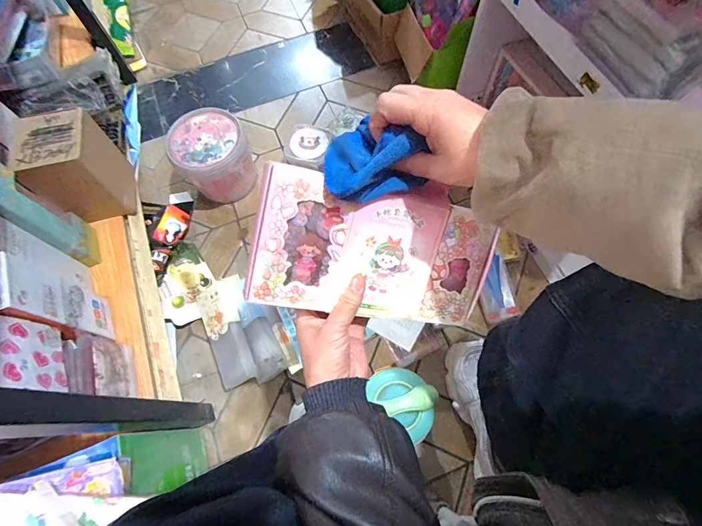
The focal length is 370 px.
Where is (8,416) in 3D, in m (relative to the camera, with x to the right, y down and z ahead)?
(-0.261, 0.117, 0.283)

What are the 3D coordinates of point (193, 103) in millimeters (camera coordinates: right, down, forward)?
(-391, -394, 920)

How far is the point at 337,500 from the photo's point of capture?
271mm

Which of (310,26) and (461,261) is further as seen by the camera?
(310,26)

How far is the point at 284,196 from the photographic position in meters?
0.319

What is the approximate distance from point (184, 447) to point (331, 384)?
0.375 meters

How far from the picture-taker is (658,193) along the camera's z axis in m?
0.210

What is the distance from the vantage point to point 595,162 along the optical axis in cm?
22.4

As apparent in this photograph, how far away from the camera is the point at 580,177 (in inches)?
8.98

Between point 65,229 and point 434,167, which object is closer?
point 434,167

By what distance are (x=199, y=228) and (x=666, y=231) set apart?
2.517 feet

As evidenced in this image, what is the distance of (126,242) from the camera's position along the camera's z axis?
655mm

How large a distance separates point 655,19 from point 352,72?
66.1 centimetres

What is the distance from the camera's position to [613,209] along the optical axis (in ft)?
0.736

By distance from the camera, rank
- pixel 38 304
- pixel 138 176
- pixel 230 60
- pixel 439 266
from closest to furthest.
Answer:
1. pixel 439 266
2. pixel 38 304
3. pixel 138 176
4. pixel 230 60

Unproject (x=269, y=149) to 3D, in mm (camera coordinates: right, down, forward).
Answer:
(-189, -263, 859)

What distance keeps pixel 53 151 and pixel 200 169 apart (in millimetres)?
217

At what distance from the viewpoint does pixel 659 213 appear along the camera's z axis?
0.214 meters

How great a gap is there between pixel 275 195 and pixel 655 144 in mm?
259

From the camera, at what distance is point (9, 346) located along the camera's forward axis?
0.398 m

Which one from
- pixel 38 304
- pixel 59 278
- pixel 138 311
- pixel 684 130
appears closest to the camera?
pixel 684 130

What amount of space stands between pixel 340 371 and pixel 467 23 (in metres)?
0.667
